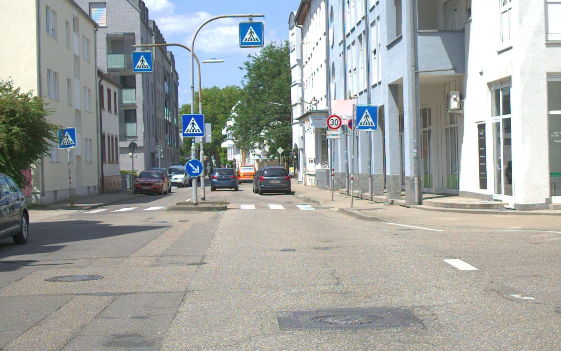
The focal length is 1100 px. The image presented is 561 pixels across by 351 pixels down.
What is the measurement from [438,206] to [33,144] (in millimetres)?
17381

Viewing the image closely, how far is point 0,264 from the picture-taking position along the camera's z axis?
17220 millimetres

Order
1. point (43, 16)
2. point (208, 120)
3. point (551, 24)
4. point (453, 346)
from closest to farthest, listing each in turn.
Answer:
point (453, 346)
point (551, 24)
point (208, 120)
point (43, 16)

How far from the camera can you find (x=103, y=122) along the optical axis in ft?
203

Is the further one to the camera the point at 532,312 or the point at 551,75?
the point at 551,75

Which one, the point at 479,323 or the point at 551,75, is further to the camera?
the point at 551,75

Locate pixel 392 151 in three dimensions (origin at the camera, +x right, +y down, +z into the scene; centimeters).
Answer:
(414, -88, 4068)

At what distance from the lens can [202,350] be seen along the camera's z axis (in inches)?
350

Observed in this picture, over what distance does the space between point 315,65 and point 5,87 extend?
31727 millimetres

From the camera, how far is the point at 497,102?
98.9 feet

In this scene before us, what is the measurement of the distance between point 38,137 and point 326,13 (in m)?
24.5

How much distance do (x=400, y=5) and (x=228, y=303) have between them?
26.1 meters

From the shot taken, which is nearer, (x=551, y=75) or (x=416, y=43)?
(x=551, y=75)

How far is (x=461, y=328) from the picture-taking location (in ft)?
31.8

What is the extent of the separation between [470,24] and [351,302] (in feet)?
75.2

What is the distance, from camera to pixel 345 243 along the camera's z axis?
1935cm

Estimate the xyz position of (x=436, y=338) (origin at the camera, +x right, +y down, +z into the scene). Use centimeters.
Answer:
(130, 135, 925)

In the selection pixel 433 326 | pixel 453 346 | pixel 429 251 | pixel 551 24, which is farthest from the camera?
pixel 551 24

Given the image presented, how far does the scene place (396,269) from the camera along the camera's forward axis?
48.4 feet

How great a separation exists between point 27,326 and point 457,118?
2770cm

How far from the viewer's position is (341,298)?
11920 mm

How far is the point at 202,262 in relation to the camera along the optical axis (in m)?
16.6

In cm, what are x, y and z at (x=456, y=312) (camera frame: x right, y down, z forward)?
(169, 131, 1065)
